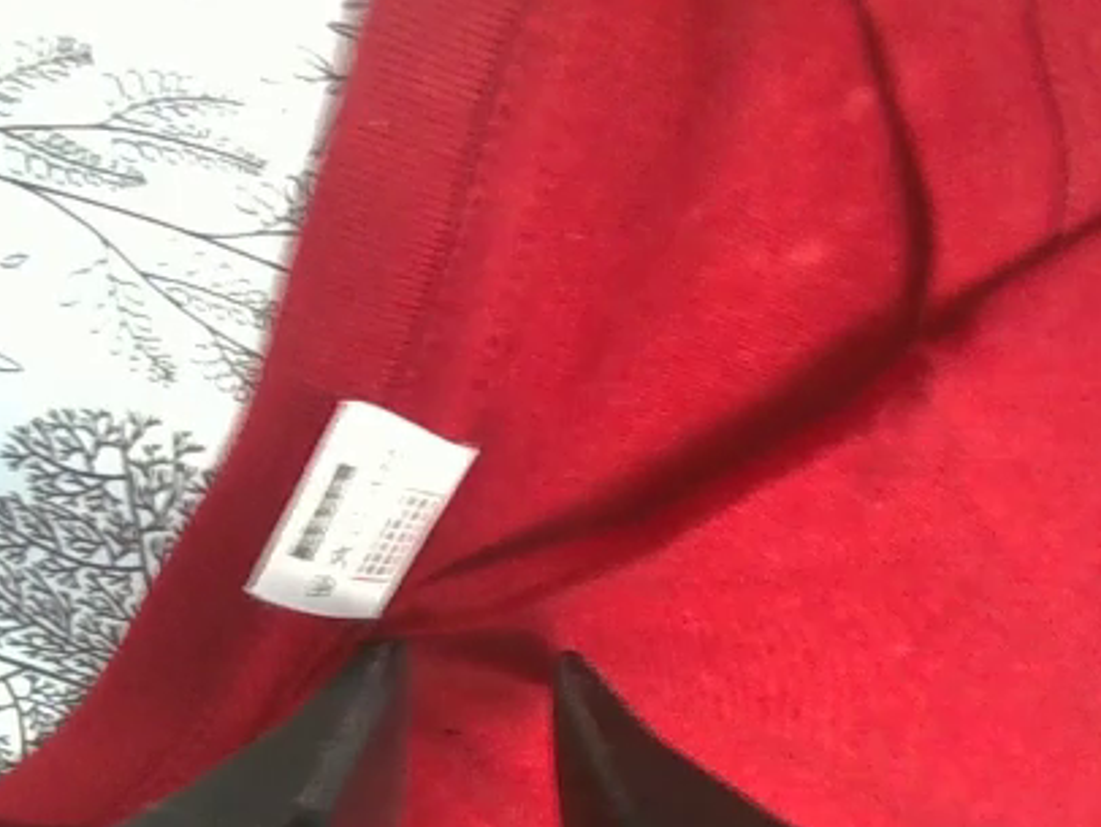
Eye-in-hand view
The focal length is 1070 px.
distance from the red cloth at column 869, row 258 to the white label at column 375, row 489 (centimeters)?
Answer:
Approx. 6.7 cm.
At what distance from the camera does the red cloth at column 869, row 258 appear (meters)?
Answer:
Approx. 0.131 m.
